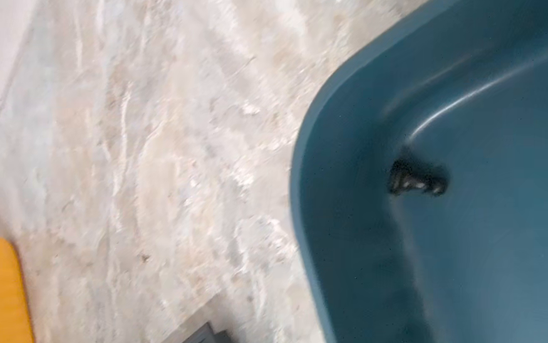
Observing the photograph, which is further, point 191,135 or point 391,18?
point 191,135

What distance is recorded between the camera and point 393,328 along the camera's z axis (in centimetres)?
18.2

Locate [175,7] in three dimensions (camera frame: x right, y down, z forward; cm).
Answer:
(-7.0, -10.7, 31.4)

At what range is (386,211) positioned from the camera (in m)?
0.201

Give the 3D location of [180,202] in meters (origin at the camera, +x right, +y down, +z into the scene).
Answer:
(-0.071, 0.024, 0.323)

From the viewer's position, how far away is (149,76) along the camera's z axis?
0.339 meters

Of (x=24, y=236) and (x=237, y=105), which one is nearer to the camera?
(x=237, y=105)

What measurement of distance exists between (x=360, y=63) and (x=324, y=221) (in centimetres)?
6.2

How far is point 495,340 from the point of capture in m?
0.175

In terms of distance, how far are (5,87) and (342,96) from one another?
54.2 centimetres

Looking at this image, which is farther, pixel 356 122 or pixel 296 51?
pixel 296 51

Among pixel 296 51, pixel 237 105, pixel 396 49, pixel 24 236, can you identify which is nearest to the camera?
pixel 396 49

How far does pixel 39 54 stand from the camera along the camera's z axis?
464 mm

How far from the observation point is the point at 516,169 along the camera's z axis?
17.0 centimetres

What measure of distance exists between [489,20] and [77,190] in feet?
1.312

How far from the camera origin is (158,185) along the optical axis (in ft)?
1.115

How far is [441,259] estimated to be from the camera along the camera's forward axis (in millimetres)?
191

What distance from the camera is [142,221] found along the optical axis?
35.8cm

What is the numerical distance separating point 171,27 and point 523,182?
0.825 feet

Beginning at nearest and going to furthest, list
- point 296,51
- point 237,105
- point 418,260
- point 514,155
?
point 514,155, point 418,260, point 296,51, point 237,105

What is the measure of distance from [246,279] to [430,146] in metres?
0.148

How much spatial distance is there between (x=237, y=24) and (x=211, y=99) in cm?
4.9

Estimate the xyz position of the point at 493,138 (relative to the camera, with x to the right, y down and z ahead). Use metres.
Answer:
(0.093, -0.012, 0.175)
